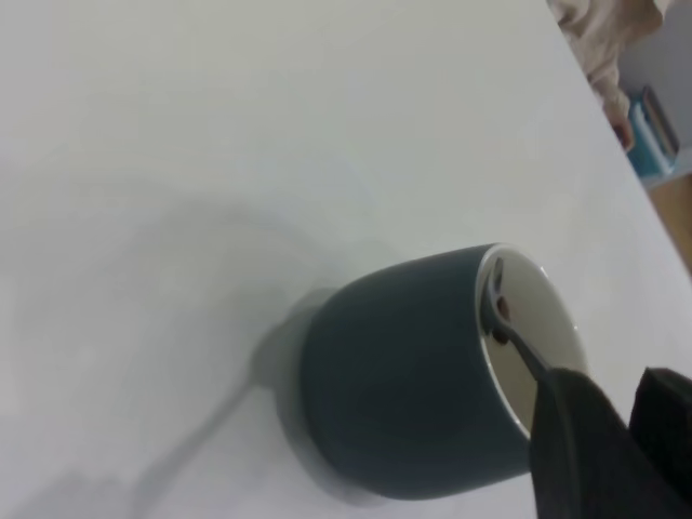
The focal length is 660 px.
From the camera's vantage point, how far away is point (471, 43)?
1.709 feet

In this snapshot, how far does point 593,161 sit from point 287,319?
0.47 m

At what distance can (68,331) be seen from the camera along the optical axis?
0.685 feet

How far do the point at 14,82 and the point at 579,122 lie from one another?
556 millimetres

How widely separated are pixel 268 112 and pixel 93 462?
6.95 inches

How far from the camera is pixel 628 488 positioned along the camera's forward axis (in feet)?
0.28

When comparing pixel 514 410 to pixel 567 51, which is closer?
pixel 514 410

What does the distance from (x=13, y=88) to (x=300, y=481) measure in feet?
0.57

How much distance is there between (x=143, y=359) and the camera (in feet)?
0.74

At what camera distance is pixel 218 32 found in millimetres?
305

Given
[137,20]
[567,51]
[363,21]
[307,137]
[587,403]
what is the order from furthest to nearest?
1. [567,51]
2. [363,21]
3. [307,137]
4. [137,20]
5. [587,403]

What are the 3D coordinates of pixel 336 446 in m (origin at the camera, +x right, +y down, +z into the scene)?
(-0.006, 0.069, 0.256)

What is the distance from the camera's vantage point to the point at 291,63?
33.8cm

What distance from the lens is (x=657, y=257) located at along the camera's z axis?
703 millimetres

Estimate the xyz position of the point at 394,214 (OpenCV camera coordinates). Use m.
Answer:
(0.022, -0.029, 0.363)

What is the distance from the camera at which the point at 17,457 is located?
0.612 feet

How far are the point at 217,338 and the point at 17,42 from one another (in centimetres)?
12.3

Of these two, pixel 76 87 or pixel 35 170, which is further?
pixel 76 87

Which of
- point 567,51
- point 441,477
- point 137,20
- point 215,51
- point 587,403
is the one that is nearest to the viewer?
point 587,403

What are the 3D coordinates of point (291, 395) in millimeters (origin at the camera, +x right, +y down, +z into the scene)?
(-25, 51, 266)

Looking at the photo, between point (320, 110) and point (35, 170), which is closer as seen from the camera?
point (35, 170)

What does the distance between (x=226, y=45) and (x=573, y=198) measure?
37.0 cm

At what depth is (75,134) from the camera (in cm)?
23.3
